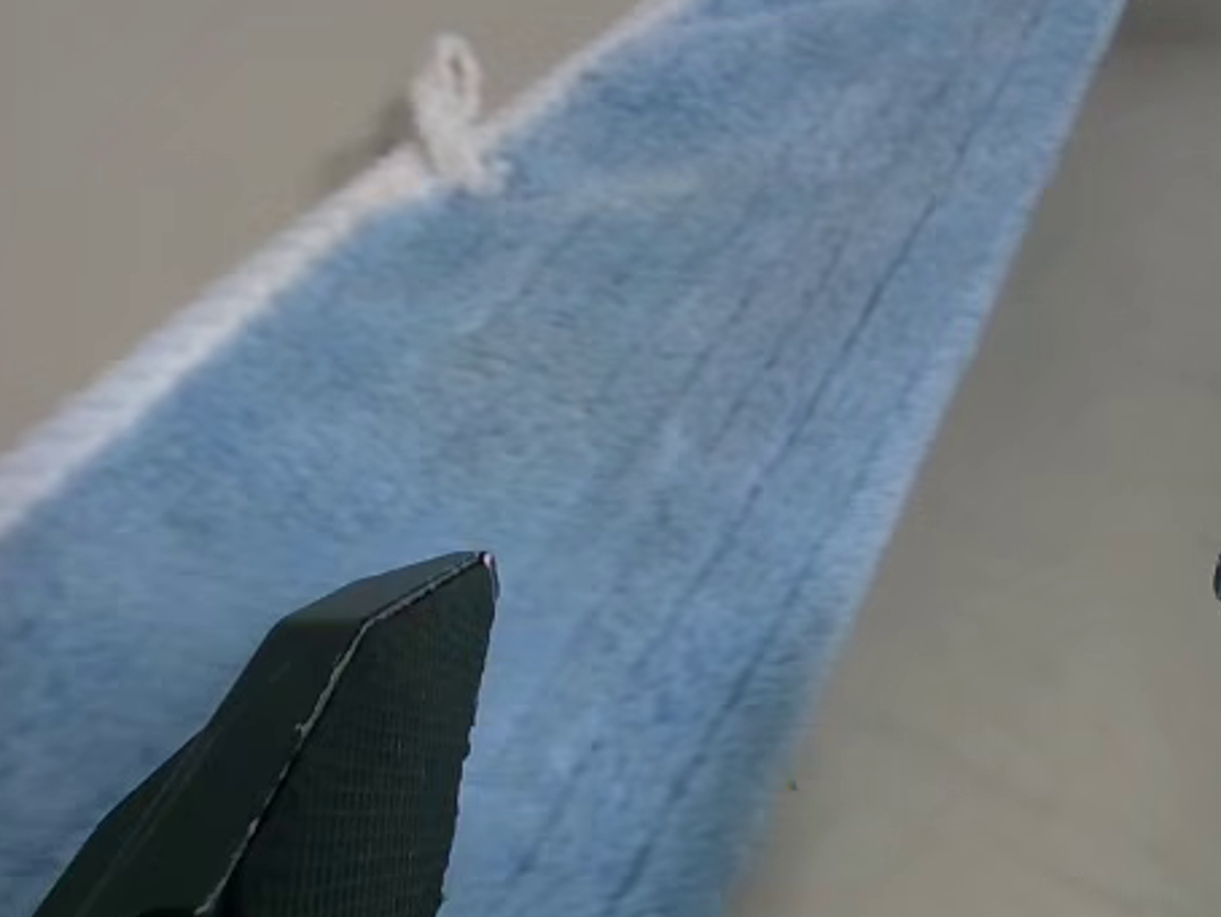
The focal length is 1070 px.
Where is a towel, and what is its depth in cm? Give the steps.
Pixel: (636, 340)
Edge pixels: (206, 303), (859, 596)
Span in the image = √((859 − 206)² + (596 − 303)²) = 716 px
Physical span ≈ 11.8 cm
Distance from the camera = focal length × physical span / span in the image = 1070 × 11.8 / 716 = 17.6 cm
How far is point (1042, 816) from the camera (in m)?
0.158
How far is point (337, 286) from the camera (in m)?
0.179
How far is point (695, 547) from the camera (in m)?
0.160
